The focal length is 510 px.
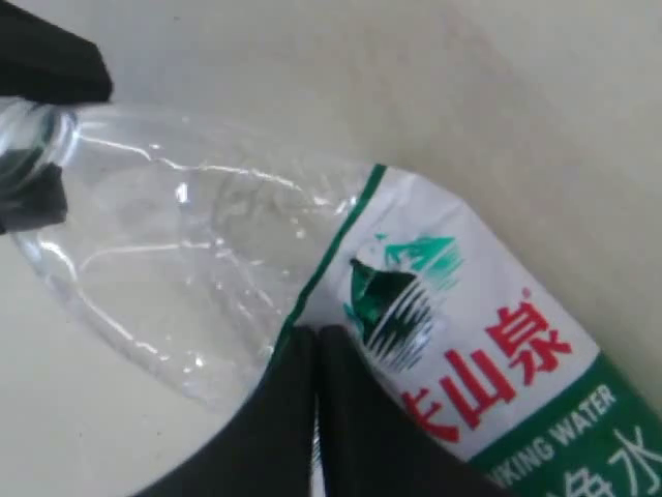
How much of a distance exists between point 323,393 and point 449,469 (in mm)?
36

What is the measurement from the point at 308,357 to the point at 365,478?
3.8 cm

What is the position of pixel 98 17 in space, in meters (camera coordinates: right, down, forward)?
(-0.062, -0.056, 0.138)

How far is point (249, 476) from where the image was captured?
0.062 metres

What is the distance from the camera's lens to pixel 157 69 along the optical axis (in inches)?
5.30

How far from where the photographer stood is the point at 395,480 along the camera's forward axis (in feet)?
0.201

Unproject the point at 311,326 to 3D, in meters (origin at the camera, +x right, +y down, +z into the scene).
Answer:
(-0.004, 0.023, 0.116)

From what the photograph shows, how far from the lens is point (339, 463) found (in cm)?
7.4

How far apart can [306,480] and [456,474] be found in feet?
0.060

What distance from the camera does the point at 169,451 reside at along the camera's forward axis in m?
0.152

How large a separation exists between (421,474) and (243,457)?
23 mm

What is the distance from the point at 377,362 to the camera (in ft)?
0.322

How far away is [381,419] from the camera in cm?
7.8

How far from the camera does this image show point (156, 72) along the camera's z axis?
135mm

